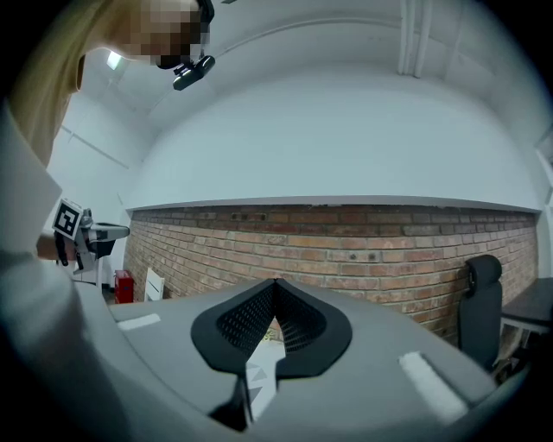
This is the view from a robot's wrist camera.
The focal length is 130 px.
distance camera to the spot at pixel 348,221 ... 55.0 cm.
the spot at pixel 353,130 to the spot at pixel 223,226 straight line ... 89.1 cm.
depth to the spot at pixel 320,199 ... 51.7 cm.
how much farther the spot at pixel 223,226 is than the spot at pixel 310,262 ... 20.8 cm.
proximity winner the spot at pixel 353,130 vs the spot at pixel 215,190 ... The spot at pixel 353,130.
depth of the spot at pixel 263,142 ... 66.4 cm.
